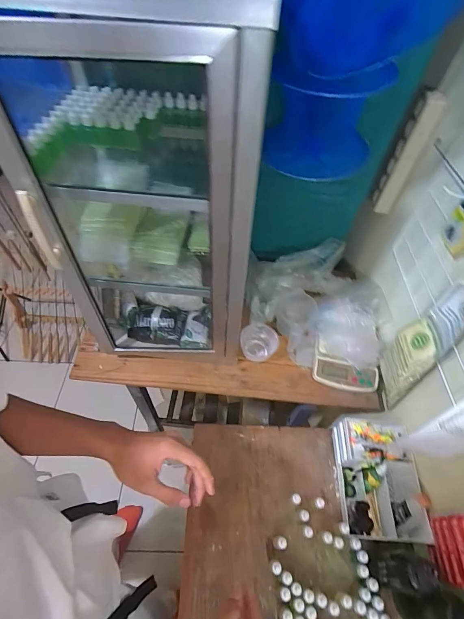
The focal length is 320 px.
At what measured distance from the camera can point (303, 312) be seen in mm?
894

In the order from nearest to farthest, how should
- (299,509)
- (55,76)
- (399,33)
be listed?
(399,33) → (55,76) → (299,509)

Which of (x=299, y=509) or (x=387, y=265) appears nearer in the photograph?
(x=299, y=509)

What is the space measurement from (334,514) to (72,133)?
3.014ft

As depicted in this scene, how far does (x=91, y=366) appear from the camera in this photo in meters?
0.805

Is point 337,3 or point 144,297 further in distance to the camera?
point 144,297

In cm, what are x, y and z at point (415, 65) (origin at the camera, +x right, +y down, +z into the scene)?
(27.5, -36.6, 47.7)

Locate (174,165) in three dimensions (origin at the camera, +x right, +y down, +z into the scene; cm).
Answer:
(-12.8, -32.3, 71.4)

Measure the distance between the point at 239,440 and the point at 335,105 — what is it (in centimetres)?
72.5

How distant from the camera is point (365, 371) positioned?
0.783m

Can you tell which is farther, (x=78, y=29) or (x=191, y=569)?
(x=191, y=569)

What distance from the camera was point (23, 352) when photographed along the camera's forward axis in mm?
1682

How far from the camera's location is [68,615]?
1.280 feet

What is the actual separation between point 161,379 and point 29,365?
1.218 meters

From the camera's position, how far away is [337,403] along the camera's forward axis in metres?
0.783

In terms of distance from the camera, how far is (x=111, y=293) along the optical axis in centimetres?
76.3

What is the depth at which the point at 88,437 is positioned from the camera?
17.59 inches

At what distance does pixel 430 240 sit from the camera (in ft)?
2.206

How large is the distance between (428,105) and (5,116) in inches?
28.53

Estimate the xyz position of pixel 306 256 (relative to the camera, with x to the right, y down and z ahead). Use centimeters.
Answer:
(21.6, -15.4, 91.4)

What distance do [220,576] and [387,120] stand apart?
0.929m

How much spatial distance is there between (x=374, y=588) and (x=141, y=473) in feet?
1.775

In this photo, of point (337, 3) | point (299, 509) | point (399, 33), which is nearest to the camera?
point (337, 3)
